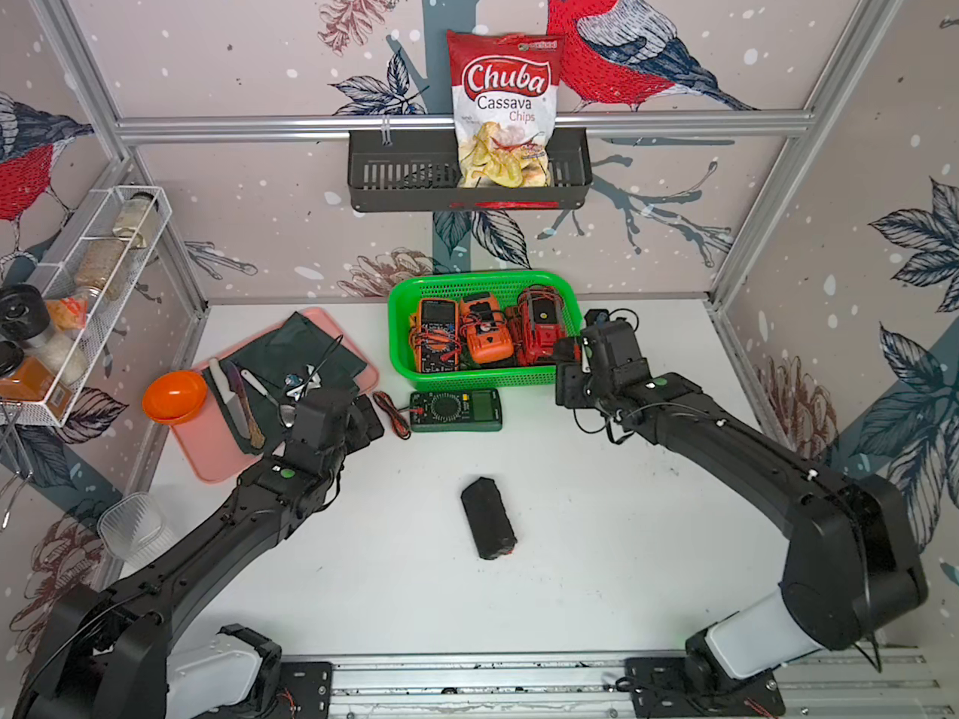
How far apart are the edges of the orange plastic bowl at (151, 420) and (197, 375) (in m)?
0.109
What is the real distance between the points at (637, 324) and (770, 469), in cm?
29.0
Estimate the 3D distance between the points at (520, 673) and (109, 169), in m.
1.047
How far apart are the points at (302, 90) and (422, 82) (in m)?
0.204
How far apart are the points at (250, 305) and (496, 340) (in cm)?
58.1
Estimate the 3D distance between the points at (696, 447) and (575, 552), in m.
0.375
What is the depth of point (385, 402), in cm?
103.5
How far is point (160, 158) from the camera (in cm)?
100.8
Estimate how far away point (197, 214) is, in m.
1.114
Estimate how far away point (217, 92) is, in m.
0.923
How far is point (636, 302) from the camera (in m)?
1.245
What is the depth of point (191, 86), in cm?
91.4
